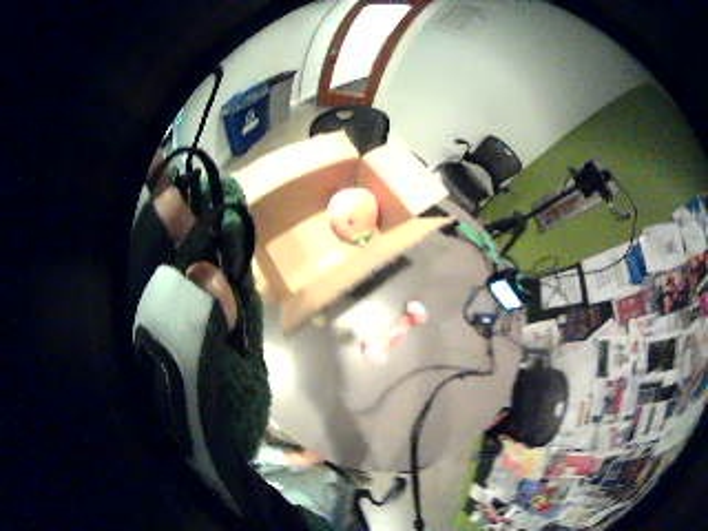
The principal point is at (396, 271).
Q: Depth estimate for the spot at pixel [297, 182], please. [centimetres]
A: 30.0 cm
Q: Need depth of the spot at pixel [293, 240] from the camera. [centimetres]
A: 40.0 cm
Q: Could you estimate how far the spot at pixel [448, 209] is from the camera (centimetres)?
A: 56.9 cm
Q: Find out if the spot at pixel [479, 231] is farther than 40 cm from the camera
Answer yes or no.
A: yes
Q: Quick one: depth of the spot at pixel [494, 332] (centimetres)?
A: 47.7 cm
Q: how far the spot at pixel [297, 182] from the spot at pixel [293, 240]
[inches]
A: 6.3 in
